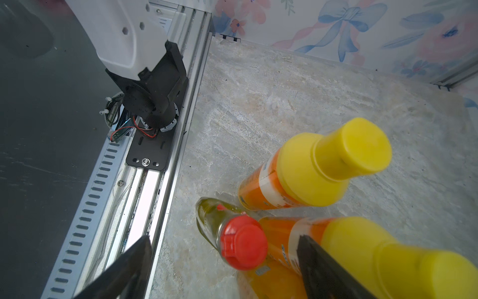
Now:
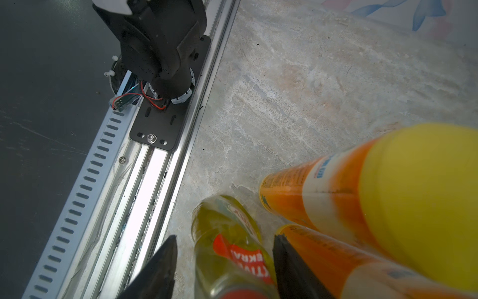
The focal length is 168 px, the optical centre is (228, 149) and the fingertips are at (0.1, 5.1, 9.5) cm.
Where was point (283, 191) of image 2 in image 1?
[253, 188]
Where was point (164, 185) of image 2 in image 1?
[158, 201]
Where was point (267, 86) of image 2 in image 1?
[237, 111]
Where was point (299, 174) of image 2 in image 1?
[259, 171]
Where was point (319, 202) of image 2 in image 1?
[268, 186]
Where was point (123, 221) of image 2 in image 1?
[124, 237]
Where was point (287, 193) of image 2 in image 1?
[255, 188]
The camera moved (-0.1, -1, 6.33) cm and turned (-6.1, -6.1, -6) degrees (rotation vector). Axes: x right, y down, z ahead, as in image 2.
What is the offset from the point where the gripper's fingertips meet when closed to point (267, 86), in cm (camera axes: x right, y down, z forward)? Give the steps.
Match in image 1: (237, 111)
Lens distortion: small
Without the rotation = (237, 111) rotated by (6.1, 6.1, 6) degrees = (261, 93)
Shift in y = 93 - 86 = 7 px, too small to triangulate
Depth by eye: about 28.8 cm
Right of the camera: about 6.7 cm
Down from the camera: about -10.2 cm
Offset = (right, down, depth) - fingertips = (6.7, -10.2, 28.8) - (0.1, 5.1, 9.5) = (6.6, -15.3, 19.3) cm
Between the fingers? no
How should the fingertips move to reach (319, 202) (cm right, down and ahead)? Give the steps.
Match in image 1: (268, 186)
Lens distortion: small
Without the rotation = (268, 186) rotated by (6.1, 6.1, 6) degrees = (283, 173)
Shift in x = 283 - 319 = -36 px
Pixels from centre = 283 - 228 = 55 px
Depth = (focal length * move right - pixels from centre * move ahead) / shift = (168 * (-0.1) - 55 * 6.33) / (-36) = (-16.8 - 348.15) / (-36) = -364.95 / (-36) = 10.1 cm
Right of the camera: about 5.5 cm
Down from the camera: about 3.0 cm
Offset = (right, down, depth) - fingertips = (5.5, 3.0, 10.1) - (0.1, 5.1, 9.5) = (5.4, -2.1, 0.6) cm
Between the fingers? no
